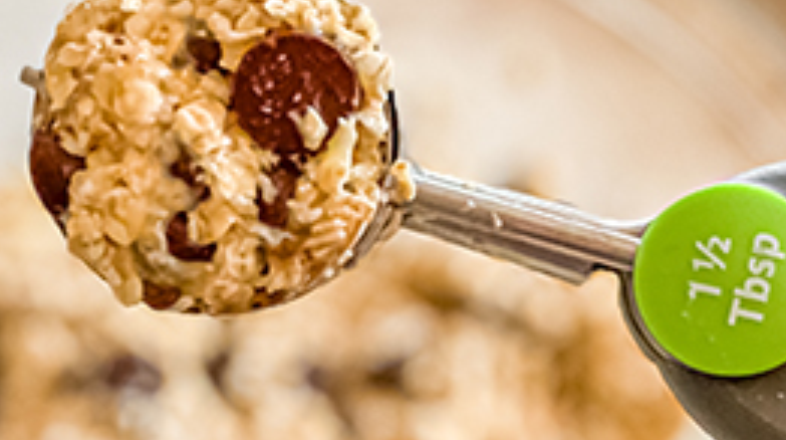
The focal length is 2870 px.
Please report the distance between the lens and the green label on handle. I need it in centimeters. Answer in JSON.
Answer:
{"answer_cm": 33}
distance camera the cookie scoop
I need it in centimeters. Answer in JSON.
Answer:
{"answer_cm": 34}
